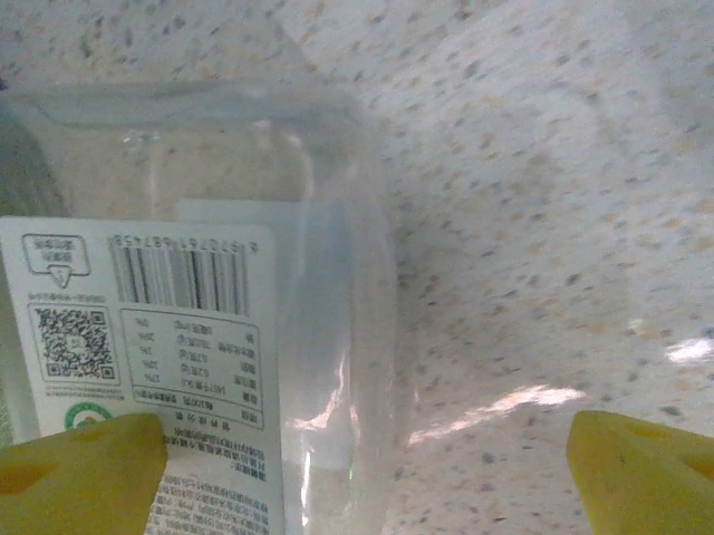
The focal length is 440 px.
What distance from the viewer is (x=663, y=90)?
0.320ft

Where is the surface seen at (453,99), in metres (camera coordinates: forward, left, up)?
(0.109, -0.024, 0.043)

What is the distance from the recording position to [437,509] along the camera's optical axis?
13.9 centimetres

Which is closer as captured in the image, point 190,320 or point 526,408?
point 190,320

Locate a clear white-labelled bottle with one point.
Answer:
(223, 334)

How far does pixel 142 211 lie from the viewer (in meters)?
0.140

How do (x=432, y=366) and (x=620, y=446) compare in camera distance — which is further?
(x=432, y=366)

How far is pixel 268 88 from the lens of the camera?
12.1 cm

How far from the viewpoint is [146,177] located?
137mm

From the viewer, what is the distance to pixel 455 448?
0.433ft

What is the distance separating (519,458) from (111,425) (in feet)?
0.353

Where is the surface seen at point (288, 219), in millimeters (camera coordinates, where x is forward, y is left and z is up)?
(124, 20, 15)

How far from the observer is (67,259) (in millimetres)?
85

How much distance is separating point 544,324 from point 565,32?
0.235 feet

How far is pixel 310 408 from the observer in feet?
0.435

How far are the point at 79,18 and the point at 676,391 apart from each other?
19.9 cm

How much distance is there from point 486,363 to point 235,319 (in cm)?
7.4

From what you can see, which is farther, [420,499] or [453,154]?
[420,499]
